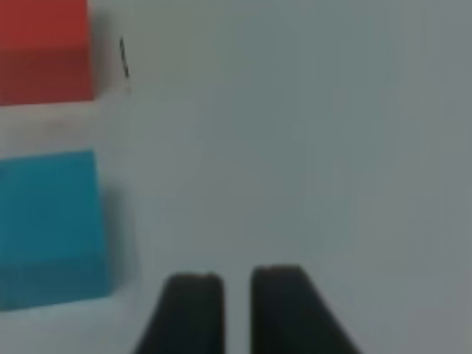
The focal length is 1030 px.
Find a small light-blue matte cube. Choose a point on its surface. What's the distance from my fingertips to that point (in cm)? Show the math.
Where the fingertips would meet: pixel (226, 330), depth ≈ 12.0 cm
Small light-blue matte cube: pixel (45, 230), depth ≈ 34.6 cm
Forward = object depth − fingertip depth = 34.6 − 12.0 = 22.6 cm
Right of the fingertips ≈ -5.2 cm
Down from the fingertips ≈ 2.4 cm
Distance = √(forward² + right² + down²) = √(22.6² + (-5.2)² + 2.4²) = 23.3 cm
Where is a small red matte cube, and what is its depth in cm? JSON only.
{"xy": [40, 35], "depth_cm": 39.1}
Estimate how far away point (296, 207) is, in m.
0.39
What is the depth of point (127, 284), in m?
0.37
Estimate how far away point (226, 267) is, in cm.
37.5
